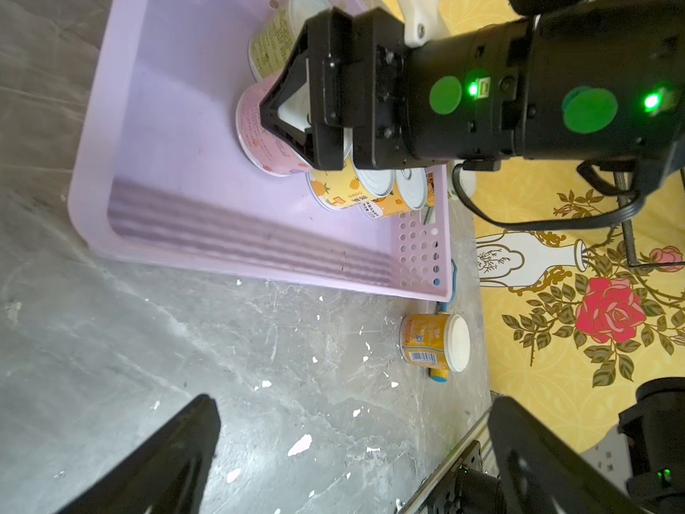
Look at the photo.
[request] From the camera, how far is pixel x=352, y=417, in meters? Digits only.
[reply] 0.315
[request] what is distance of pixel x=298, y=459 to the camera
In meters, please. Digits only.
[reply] 0.259
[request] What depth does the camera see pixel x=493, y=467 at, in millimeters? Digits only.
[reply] 594
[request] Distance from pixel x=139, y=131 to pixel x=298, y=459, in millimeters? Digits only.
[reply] 273
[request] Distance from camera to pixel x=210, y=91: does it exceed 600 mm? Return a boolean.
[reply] false
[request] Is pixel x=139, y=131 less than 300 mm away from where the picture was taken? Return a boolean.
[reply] true
